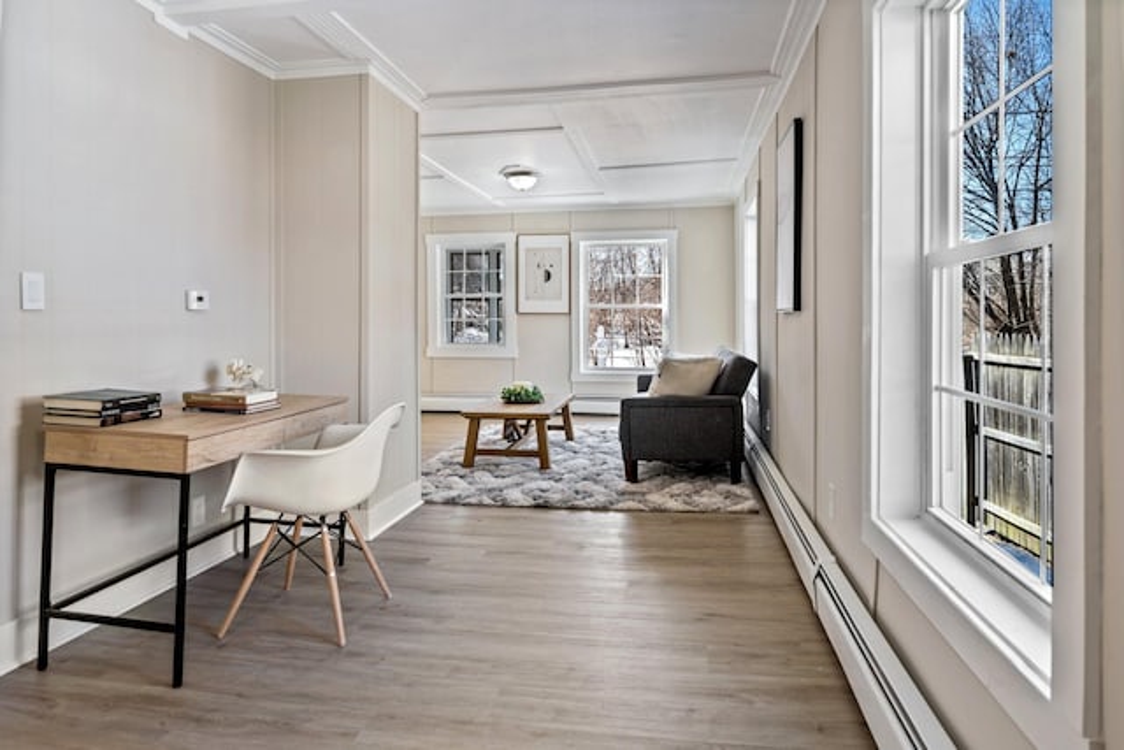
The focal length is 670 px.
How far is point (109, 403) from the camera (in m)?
2.160
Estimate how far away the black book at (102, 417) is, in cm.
214.2
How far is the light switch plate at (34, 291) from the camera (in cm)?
218.4
